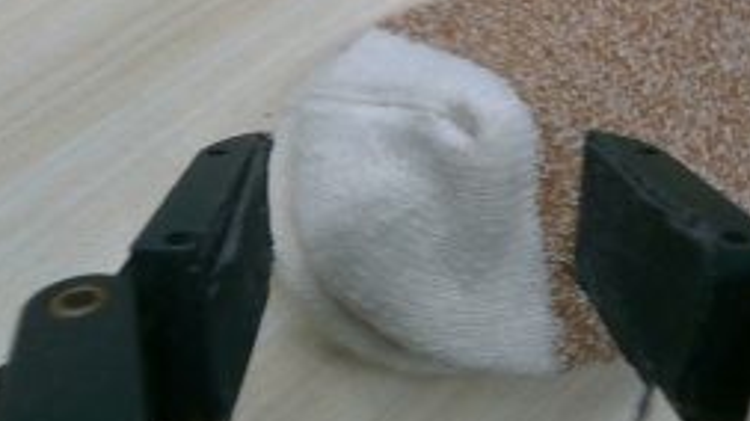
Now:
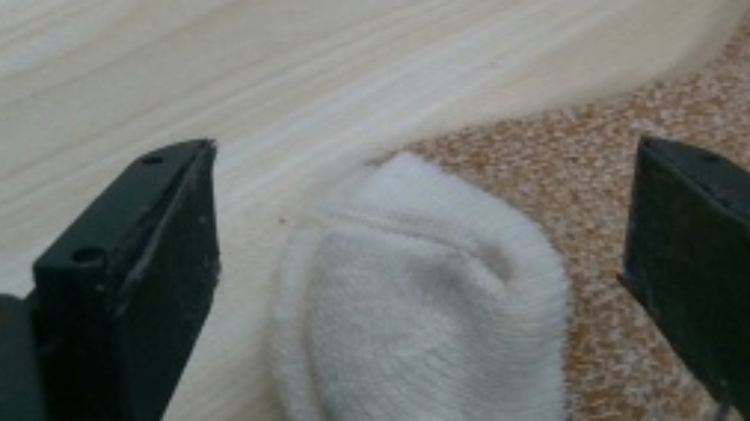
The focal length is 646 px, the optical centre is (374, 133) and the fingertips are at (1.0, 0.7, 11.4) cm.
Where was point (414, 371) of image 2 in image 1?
[396, 232]
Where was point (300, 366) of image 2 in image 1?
[290, 241]
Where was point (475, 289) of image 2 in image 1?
[446, 147]
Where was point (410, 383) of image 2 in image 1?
[393, 244]
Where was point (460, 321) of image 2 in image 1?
[436, 180]
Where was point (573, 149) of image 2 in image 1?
[547, 8]
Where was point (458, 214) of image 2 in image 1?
[424, 79]
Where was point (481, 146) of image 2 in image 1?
[451, 14]
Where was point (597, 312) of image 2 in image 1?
[570, 158]
